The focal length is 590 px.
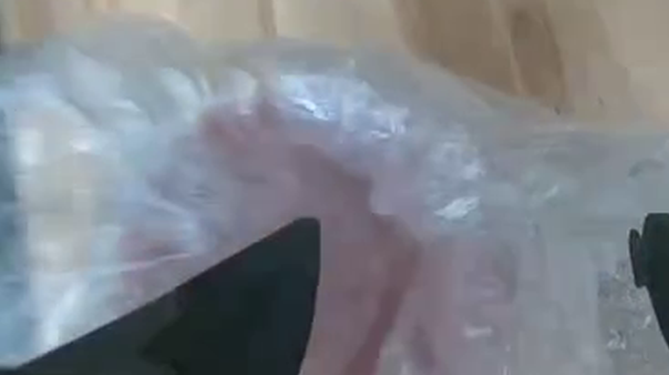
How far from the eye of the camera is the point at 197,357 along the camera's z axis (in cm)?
6.6

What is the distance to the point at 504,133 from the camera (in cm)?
20.2

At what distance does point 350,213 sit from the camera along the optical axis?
0.220 m

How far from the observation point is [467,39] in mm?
209

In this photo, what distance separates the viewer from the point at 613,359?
0.188 meters

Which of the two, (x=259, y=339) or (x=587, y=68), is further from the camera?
(x=587, y=68)

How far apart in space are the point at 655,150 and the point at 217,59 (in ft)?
0.562

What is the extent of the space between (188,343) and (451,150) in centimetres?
15.4

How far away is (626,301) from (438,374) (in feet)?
0.225

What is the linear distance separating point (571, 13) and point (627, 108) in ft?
0.127

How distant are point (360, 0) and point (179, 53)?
80 millimetres

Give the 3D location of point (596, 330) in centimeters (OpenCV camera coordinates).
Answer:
(8.7, 4.8, 18.9)

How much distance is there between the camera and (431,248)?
210 mm

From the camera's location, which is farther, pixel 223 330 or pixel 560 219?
pixel 560 219

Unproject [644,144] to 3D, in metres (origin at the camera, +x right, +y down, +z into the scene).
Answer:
(0.104, -0.014, 0.185)

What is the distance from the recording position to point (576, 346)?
0.630ft

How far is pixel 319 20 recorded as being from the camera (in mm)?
233

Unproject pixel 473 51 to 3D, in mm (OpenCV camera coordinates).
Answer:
(51, -50, 208)

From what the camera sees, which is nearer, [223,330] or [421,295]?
[223,330]

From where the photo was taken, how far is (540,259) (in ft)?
0.643

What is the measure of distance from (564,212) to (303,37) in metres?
0.121
